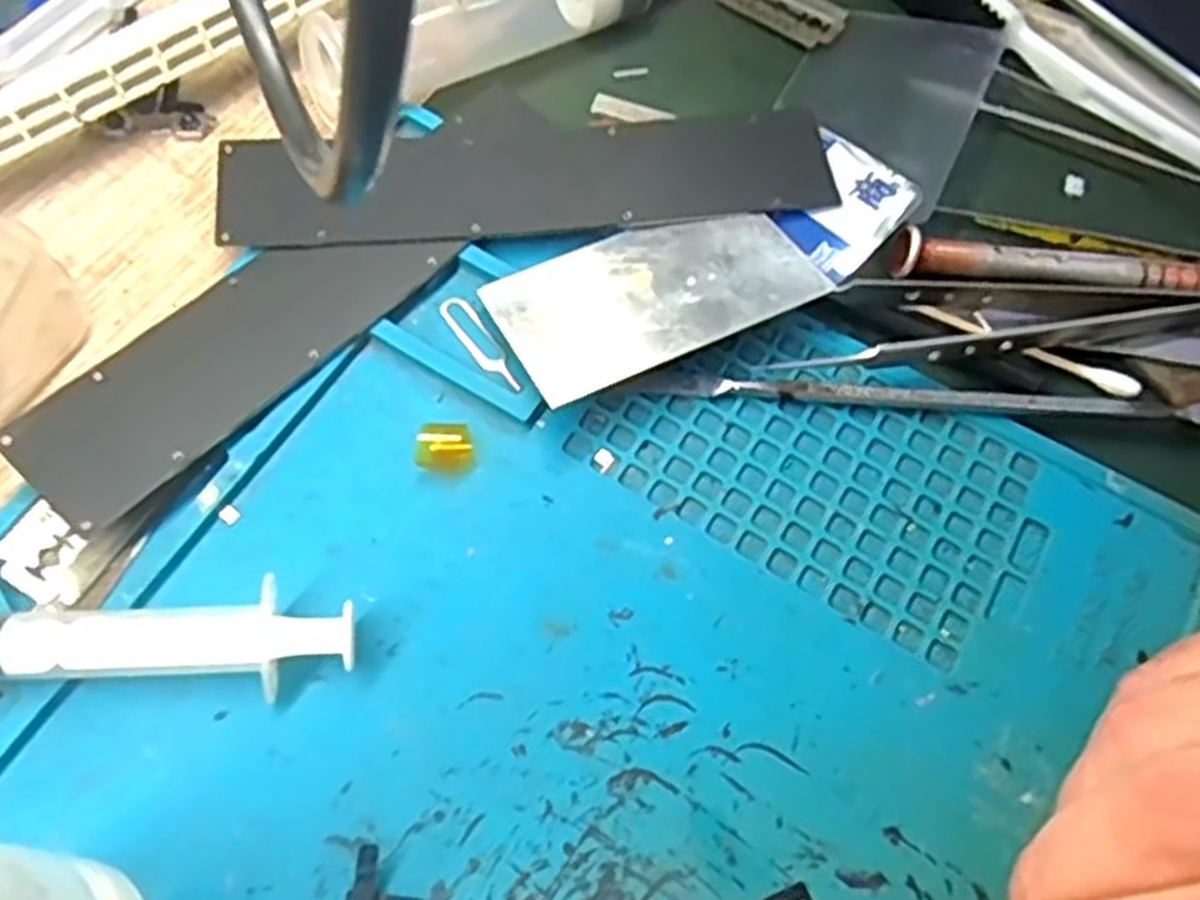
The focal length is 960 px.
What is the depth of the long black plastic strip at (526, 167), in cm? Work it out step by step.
Opposite edges: (216, 182), (822, 140)
True size ≈ 16.8 cm
Size in pixels = √((822 − 216)² + (182 − 140)²) = 607 px
Distance from the camera = focal length × true size / size in pixels = 960 × 16.8 / 607 = 26.6 cm
